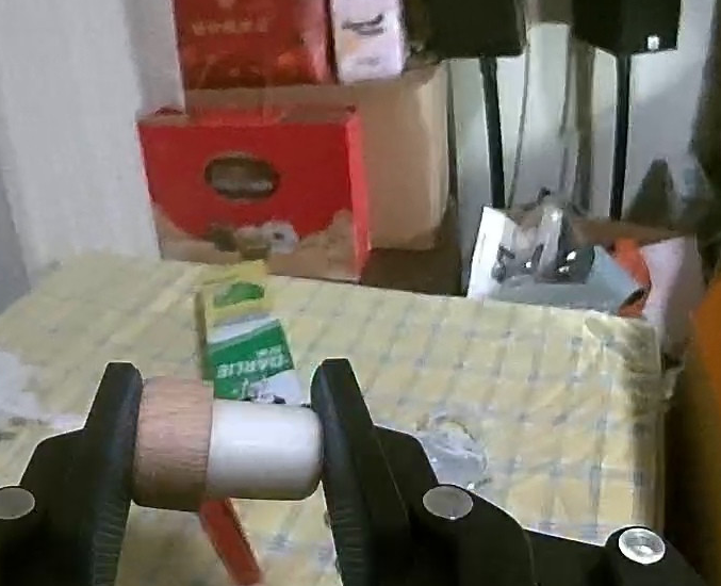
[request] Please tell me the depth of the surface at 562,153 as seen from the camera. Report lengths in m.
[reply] 1.264m
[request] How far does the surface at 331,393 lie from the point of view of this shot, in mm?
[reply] 114mm
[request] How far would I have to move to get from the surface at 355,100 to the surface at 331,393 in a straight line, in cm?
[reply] 83.6cm
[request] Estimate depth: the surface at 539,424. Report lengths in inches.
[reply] 16.9in
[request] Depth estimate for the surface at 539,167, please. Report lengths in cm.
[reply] 129.2cm
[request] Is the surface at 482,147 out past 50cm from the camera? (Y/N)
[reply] Y
